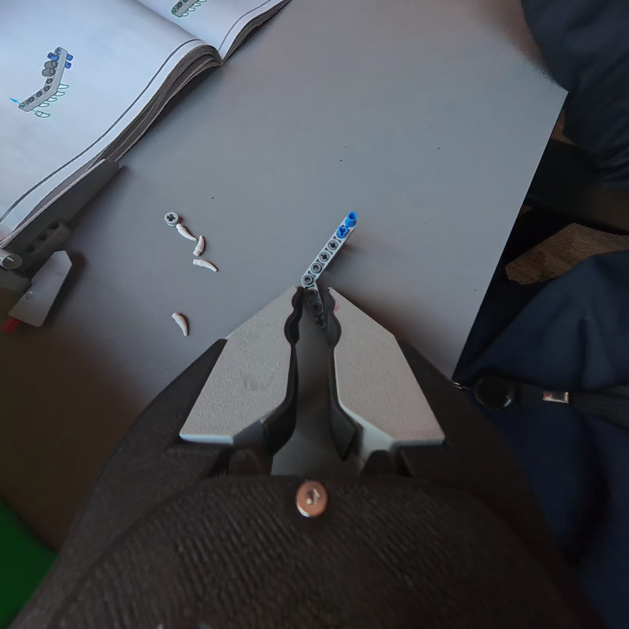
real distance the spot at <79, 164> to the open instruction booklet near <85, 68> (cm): 6.7
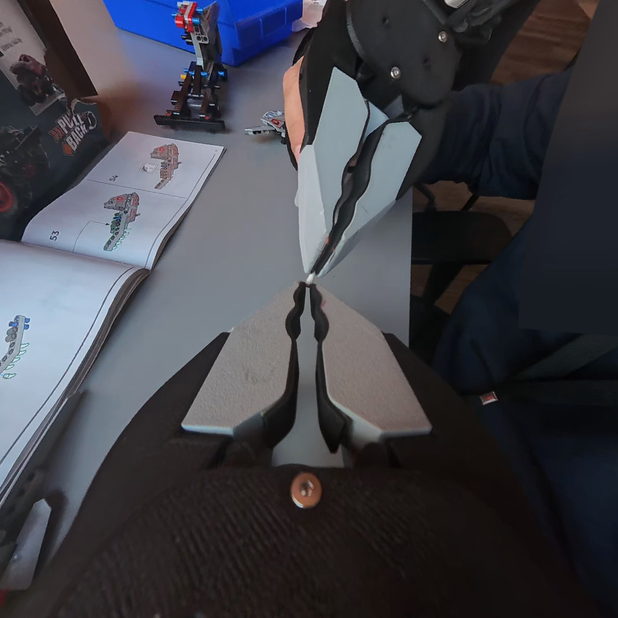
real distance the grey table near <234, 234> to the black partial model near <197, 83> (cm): 24.6
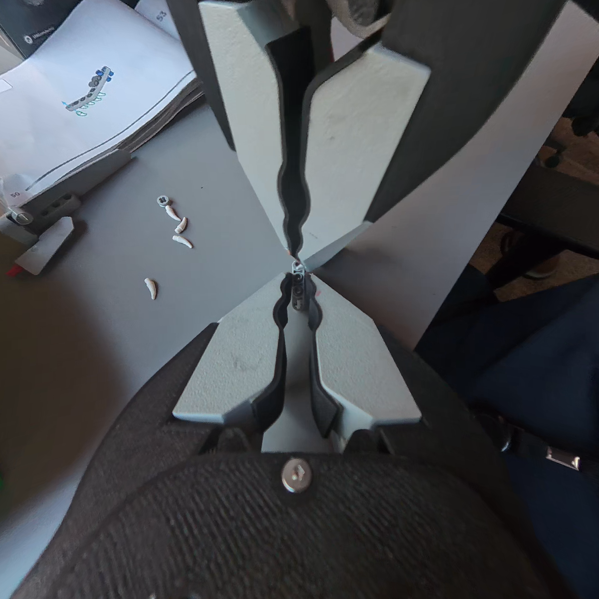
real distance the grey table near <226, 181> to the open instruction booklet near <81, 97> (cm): 12.7
